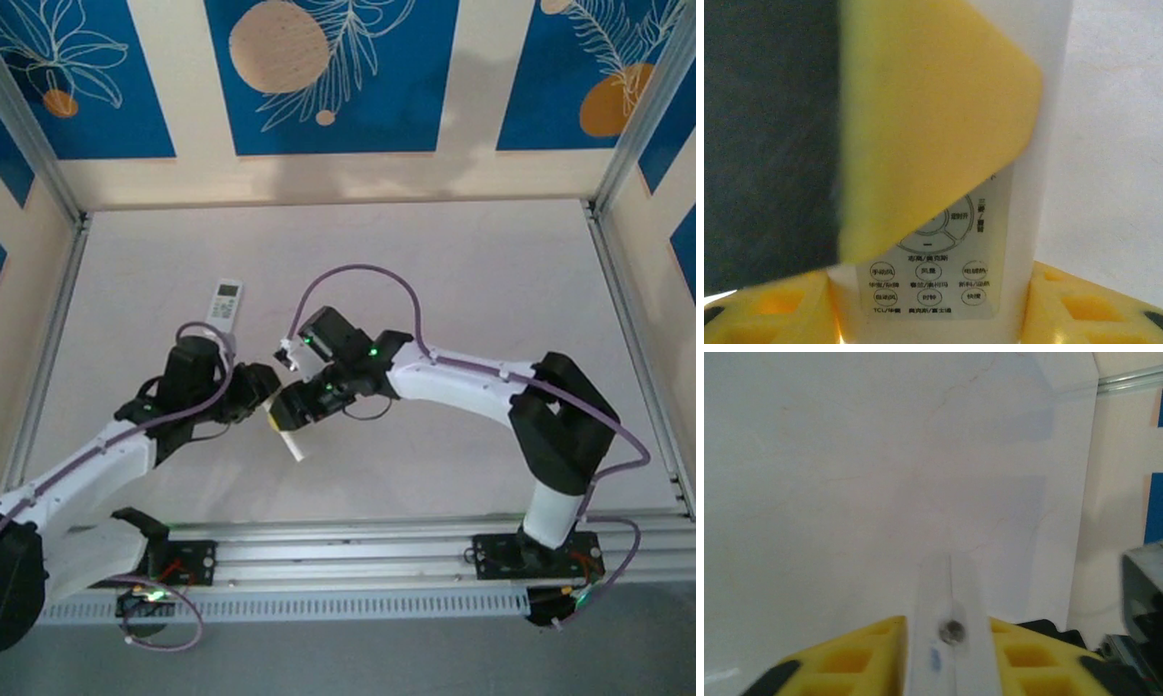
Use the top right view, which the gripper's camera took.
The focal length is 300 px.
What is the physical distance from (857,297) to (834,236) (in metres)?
0.04

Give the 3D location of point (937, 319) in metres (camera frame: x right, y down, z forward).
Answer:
(0.001, 0.037, 0.074)

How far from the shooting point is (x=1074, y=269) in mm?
160

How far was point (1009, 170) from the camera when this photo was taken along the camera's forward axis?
61 mm

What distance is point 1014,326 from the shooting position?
0.250 feet

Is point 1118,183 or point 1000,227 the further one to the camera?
point 1118,183

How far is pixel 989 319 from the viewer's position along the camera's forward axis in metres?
0.07

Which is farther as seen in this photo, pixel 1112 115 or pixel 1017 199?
pixel 1112 115

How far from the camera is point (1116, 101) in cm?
14.7

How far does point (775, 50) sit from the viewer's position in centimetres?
2.9

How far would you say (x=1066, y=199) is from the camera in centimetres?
16.1

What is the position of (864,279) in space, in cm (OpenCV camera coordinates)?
(-1.6, 2.6, 7.0)

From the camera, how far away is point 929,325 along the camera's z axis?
7.5cm

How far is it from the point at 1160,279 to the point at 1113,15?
0.13 m

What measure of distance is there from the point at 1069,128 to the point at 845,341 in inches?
5.63

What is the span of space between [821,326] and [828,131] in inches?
2.02

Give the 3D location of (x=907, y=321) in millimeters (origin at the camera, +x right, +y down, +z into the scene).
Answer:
(-7, 37, 74)

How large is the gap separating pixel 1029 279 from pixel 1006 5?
0.06m

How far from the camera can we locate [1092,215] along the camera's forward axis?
0.15 m

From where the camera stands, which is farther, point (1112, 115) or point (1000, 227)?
point (1112, 115)

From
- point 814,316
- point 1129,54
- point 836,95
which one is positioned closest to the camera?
point 836,95

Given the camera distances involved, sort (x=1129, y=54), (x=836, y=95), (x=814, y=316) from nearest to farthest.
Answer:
1. (x=836, y=95)
2. (x=814, y=316)
3. (x=1129, y=54)
